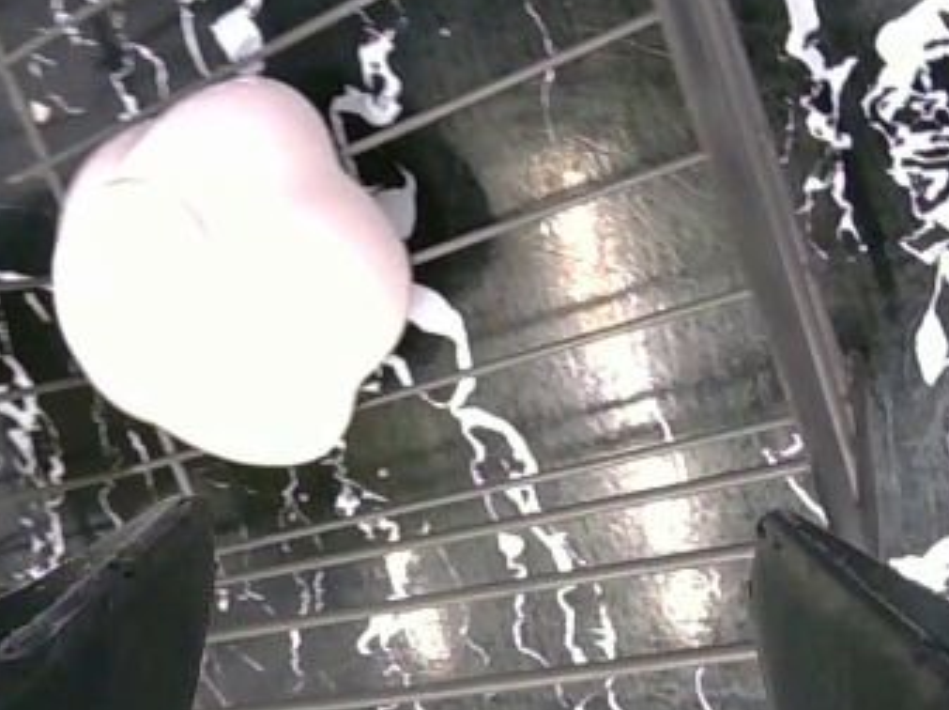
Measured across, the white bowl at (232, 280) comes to 3.0 in.
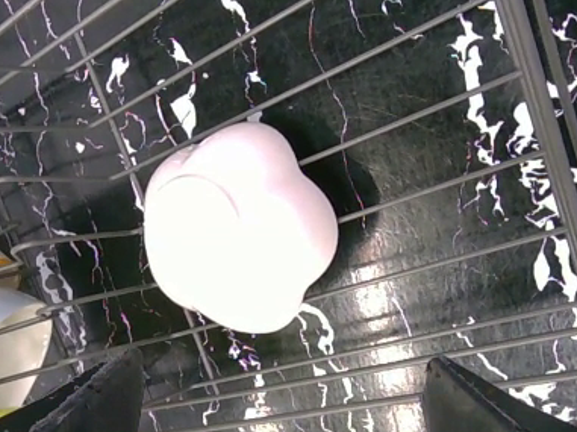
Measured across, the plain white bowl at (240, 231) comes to 3.4 in.
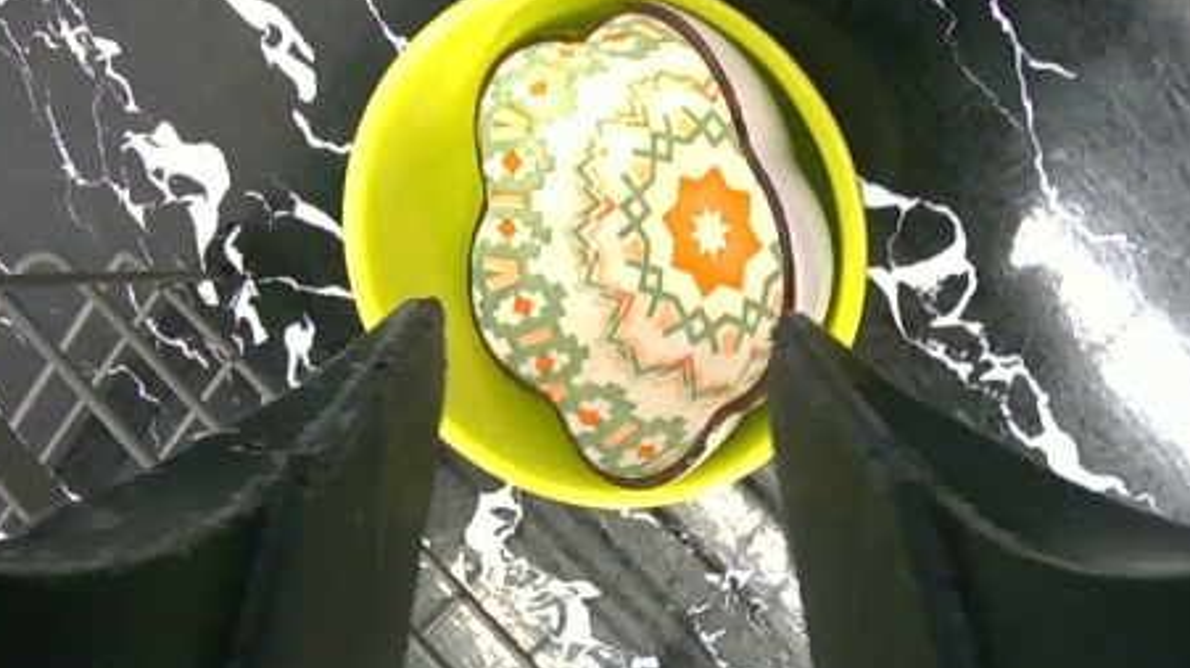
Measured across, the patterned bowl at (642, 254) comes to 3.0 in.
